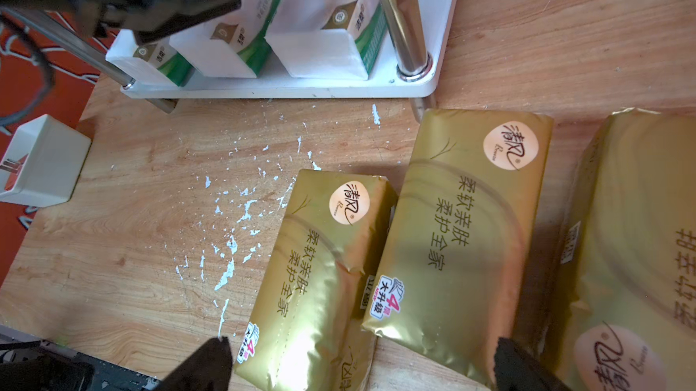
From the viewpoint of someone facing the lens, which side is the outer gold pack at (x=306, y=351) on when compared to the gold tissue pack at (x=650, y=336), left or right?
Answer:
right
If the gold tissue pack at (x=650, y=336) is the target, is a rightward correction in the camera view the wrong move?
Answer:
no
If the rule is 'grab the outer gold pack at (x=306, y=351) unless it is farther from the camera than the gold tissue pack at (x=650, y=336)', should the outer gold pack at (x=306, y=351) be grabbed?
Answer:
no
